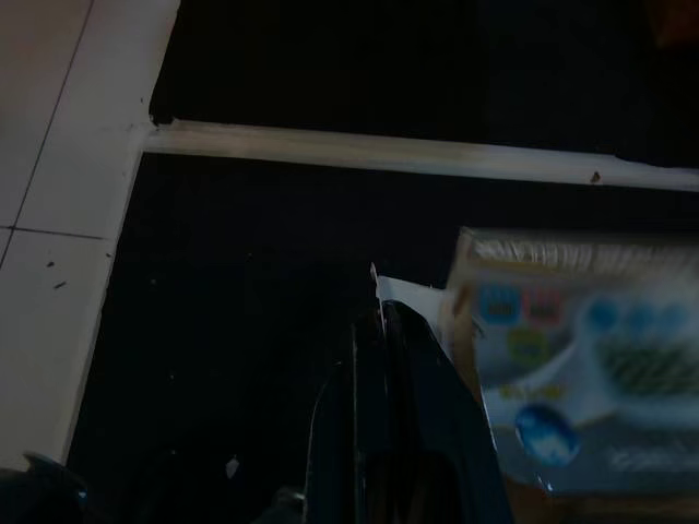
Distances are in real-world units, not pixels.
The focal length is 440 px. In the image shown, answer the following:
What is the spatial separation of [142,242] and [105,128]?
24.5 cm

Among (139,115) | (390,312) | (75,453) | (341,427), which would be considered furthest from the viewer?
(139,115)

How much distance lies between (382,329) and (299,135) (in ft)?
2.30

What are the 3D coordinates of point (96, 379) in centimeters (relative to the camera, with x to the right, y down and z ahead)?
(-36.2, 17.6, 63.5)

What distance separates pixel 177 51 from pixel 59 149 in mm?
271

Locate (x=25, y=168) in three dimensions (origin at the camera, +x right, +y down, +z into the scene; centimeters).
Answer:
(-55.7, -15.2, 76.2)

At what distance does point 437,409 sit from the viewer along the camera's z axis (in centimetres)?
7.0

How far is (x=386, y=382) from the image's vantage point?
0.08m

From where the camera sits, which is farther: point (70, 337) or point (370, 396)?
point (70, 337)

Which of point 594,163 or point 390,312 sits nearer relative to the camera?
point 390,312

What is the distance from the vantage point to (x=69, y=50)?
83.9 centimetres

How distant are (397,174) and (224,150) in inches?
11.50

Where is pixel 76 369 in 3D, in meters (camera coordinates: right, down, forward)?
(-0.396, 0.164, 0.643)

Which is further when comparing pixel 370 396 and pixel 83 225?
pixel 83 225

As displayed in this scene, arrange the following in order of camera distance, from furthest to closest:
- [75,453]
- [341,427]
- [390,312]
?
[75,453]
[390,312]
[341,427]

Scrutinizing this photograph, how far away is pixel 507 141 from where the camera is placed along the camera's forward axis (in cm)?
74.6

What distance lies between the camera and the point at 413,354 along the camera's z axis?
0.264ft

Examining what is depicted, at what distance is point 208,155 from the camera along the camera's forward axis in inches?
29.25

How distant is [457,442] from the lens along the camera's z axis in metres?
0.07

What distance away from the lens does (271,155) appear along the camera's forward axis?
0.74 metres

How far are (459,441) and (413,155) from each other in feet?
2.31

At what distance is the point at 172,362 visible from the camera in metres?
0.64

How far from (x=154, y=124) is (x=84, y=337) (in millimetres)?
372
